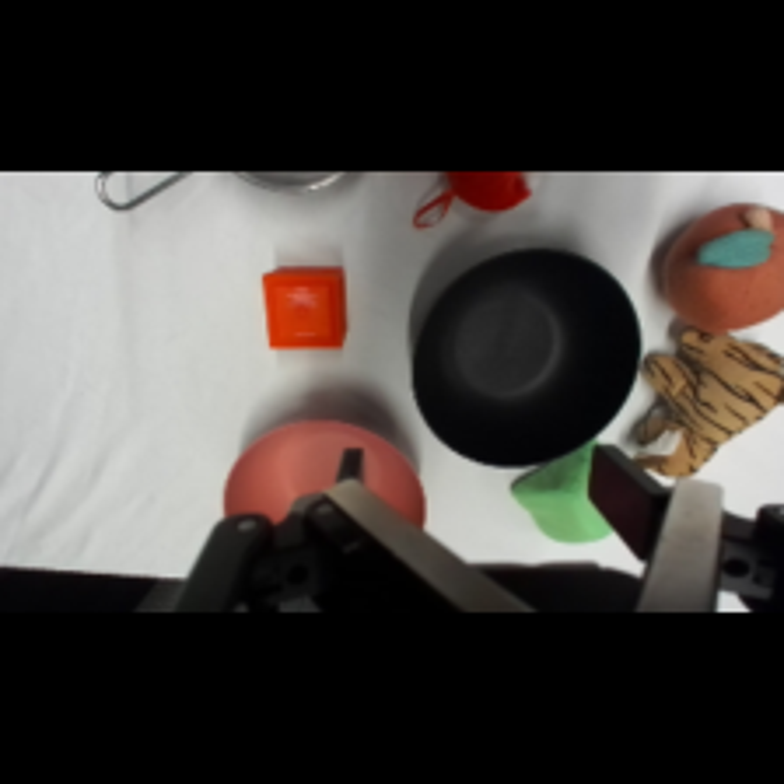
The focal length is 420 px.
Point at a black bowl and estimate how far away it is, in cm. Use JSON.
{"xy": [526, 355], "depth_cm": 38.5}
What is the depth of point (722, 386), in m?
0.338
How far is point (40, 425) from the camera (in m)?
0.398
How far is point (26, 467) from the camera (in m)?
0.412
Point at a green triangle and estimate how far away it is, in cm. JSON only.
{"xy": [561, 495], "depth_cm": 39.1}
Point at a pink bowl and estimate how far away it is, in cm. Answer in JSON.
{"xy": [323, 470], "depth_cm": 42.2}
